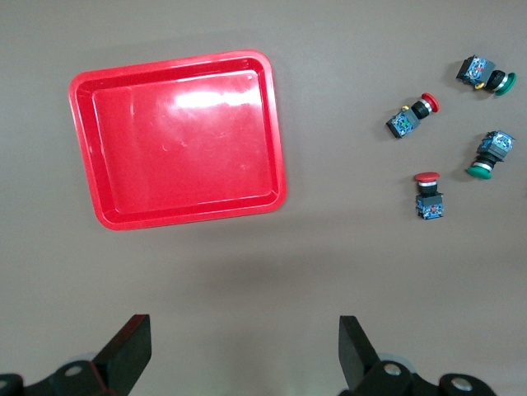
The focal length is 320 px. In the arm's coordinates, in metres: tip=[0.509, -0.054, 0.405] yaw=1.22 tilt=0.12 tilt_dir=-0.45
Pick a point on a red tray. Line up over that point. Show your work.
Red tray: pixel (178, 135)
Where the gripper would land: (262, 189)
Gap right in the picture ≈ -0.144 m
Gap up in the picture ≈ 0.096 m
Picture right, in the arm's axes = (cos(yaw), sin(yaw)) = (cos(1.22), sin(1.22)) = (0.344, 0.939)
Picture up, in the arm's axes = (-sin(yaw), cos(yaw)) = (-0.939, 0.344)
Move = gap right · picture right + gap up · picture up = -0.144 · (0.344, 0.939) + 0.096 · (-0.939, 0.344) = (-0.140, -0.102) m
Goal = tip + move = (0.509, -0.054) + (-0.140, -0.102) = (0.369, -0.156) m
Length of the move = √((-0.140)² + (-0.102)²) = 0.173 m
Lined up to begin with (within 0.02 m)? 0.173 ≥ 0.02, so no
